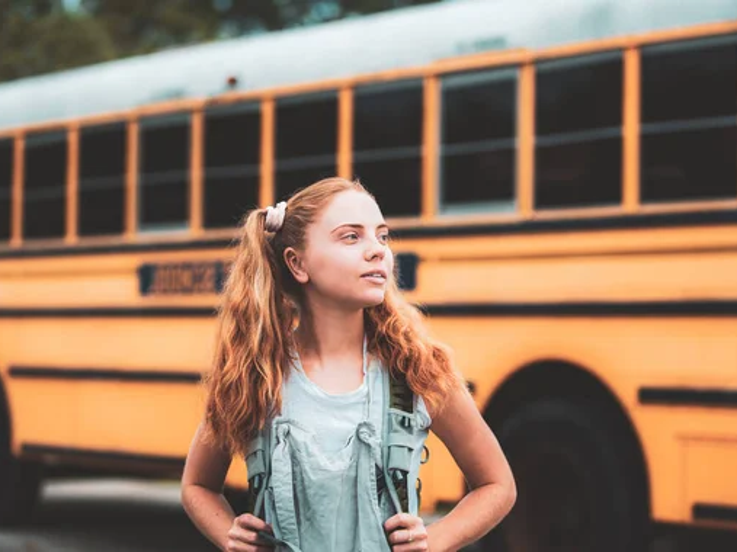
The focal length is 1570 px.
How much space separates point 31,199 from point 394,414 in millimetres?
6553

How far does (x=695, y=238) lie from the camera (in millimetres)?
5561

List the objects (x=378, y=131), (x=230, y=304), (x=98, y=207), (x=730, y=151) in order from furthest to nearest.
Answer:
(x=98, y=207) > (x=378, y=131) > (x=730, y=151) > (x=230, y=304)

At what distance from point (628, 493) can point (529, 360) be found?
2.07 feet

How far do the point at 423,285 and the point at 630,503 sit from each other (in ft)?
4.13

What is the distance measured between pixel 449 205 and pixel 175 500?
5230 mm

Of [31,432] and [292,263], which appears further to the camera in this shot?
[31,432]

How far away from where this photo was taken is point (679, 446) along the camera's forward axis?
18.3 ft

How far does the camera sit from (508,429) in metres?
6.08

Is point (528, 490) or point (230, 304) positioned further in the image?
point (528, 490)

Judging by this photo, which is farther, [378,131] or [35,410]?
[35,410]

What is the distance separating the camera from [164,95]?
7789mm

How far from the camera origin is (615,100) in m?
5.84

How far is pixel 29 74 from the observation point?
21.2 metres

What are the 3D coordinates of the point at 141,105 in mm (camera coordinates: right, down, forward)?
(-1136, -856, 7900)

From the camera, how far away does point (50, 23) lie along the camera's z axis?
854 inches

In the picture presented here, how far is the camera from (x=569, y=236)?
5932mm

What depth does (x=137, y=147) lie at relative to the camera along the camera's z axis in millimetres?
7896

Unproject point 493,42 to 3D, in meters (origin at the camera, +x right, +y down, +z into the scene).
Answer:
(0.50, -0.93, 6.25)

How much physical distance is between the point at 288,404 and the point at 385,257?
264 mm

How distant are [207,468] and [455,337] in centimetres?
389

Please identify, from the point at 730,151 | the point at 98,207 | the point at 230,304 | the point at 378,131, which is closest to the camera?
the point at 230,304

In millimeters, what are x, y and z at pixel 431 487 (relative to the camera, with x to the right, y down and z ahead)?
(248, 839, 6248)
